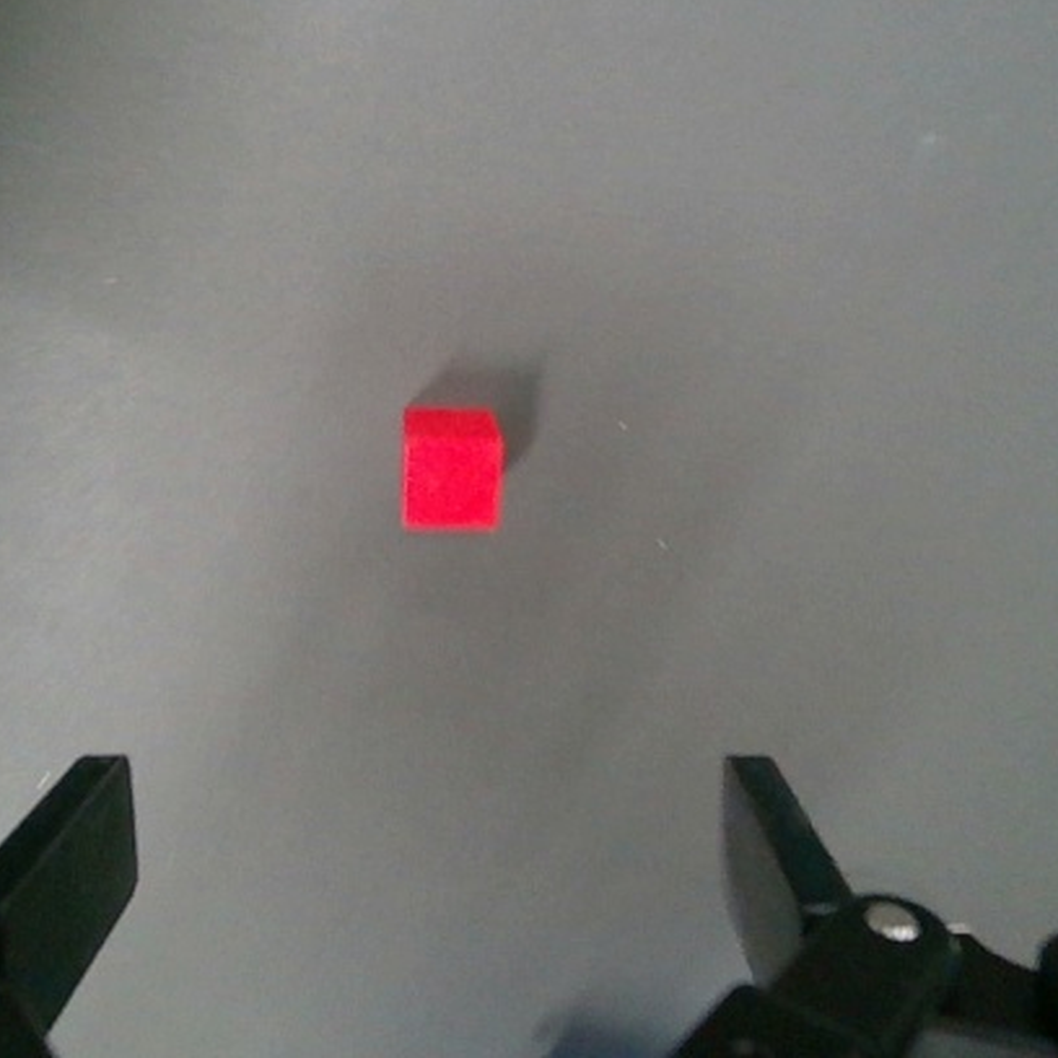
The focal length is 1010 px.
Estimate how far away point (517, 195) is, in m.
0.353
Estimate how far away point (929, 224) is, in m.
0.363
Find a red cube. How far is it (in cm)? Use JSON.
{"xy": [452, 447], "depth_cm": 32.9}
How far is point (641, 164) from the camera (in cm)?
35.1
